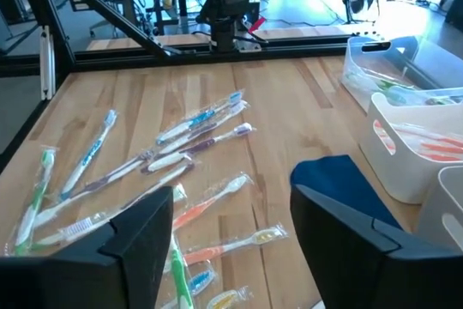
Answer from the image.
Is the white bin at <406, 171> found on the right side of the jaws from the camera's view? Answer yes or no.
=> yes
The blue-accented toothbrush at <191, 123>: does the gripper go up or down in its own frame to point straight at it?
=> To aim directly at the blue-accented toothbrush at <191, 123>, the end effector must shift, in its own frame, down.
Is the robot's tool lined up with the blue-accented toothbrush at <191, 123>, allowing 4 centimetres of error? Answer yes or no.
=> no
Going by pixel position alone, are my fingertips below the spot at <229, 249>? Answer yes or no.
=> No.
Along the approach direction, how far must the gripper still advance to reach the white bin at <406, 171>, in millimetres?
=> About 189 millimetres.
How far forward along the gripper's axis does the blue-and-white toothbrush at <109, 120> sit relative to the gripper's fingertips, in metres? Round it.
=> 0.37 metres in the pointing direction.
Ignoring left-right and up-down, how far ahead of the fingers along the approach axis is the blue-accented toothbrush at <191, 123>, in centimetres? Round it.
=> About 37 centimetres along the axis.
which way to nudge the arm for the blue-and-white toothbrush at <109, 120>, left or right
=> left
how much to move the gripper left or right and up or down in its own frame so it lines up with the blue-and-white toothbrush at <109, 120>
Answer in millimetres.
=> Move 188 millimetres to the left and 63 millimetres down.
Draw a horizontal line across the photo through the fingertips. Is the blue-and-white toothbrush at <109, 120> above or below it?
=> In the photo, the blue-and-white toothbrush at <109, 120> is above the fingertips.
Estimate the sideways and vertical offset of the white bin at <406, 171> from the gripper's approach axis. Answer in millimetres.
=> The alignment correction needed for the white bin at <406, 171> in the gripper's frame is 208 millimetres to the right and 74 millimetres down.
